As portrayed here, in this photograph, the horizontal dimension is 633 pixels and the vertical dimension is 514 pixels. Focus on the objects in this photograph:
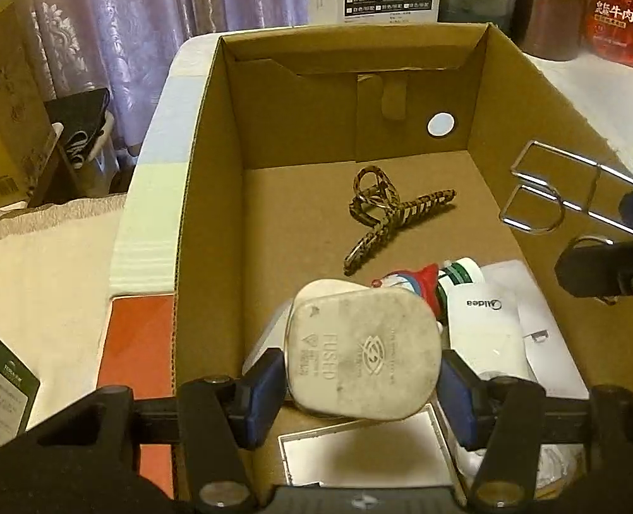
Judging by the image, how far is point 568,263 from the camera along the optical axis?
0.153m

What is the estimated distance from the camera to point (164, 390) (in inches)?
11.10

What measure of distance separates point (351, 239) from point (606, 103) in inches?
15.24

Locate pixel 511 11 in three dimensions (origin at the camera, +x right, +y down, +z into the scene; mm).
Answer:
(248, -321, 517)

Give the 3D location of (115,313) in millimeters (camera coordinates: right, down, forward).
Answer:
(-147, 41, 321)

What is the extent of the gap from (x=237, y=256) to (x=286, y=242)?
0.154ft

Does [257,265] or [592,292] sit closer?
[592,292]

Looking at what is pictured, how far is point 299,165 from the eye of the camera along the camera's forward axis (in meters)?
0.404

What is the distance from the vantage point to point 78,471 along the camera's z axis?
62 mm

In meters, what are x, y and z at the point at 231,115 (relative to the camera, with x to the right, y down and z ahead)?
(-0.066, -0.106, 0.344)

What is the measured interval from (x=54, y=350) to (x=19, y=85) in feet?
2.123

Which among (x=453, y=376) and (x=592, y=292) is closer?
(x=453, y=376)

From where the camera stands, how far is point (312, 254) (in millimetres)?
340

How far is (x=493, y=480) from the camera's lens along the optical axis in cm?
6.2

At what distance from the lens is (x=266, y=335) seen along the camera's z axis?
0.277 meters

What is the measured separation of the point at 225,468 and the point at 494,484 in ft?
0.137

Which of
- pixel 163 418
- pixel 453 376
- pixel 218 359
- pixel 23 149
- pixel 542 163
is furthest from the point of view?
pixel 23 149

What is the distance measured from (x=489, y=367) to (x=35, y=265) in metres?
0.766

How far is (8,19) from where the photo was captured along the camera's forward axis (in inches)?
29.78

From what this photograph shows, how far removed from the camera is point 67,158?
3.866 feet

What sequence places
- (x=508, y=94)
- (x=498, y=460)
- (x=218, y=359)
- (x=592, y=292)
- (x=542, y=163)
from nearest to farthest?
(x=498, y=460) < (x=592, y=292) < (x=218, y=359) < (x=542, y=163) < (x=508, y=94)

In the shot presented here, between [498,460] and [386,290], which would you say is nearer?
[498,460]

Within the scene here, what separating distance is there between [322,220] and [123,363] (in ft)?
0.593
